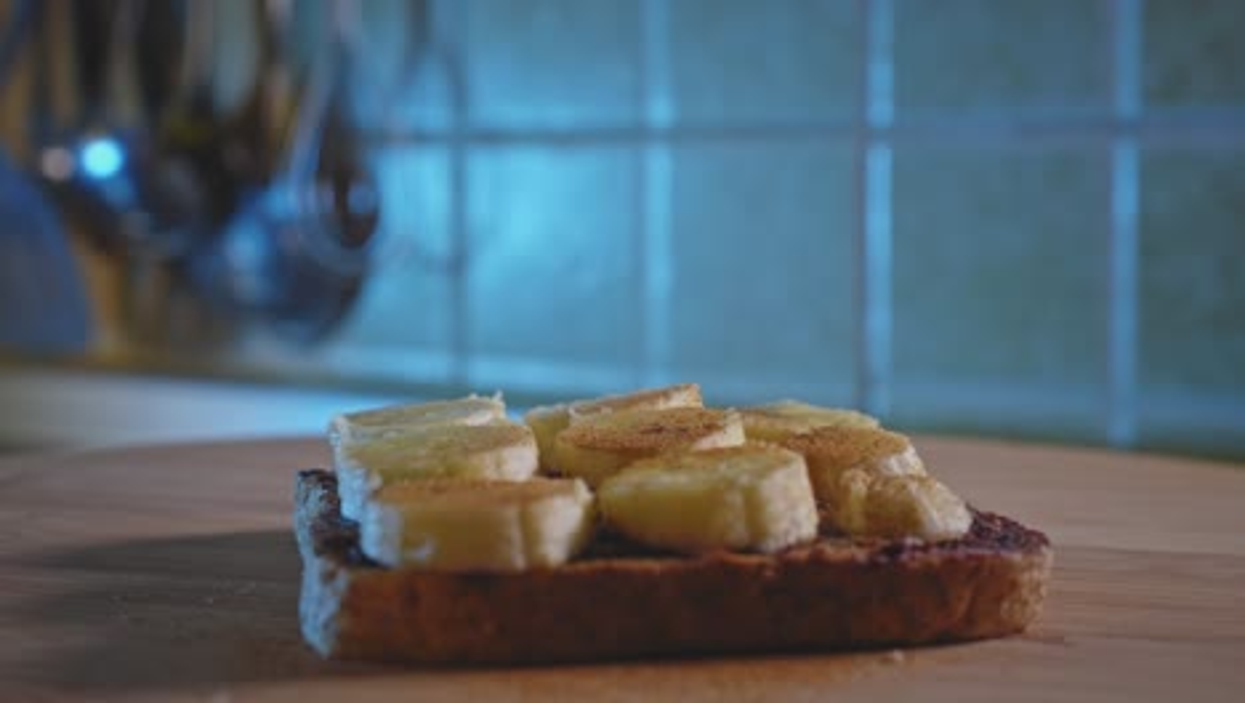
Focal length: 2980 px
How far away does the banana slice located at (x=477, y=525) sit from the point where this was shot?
About 41.0 centimeters from the camera.
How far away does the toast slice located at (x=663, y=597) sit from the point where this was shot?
About 41.7 centimeters from the camera.
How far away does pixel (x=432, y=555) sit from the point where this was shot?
About 41.2 centimeters from the camera.
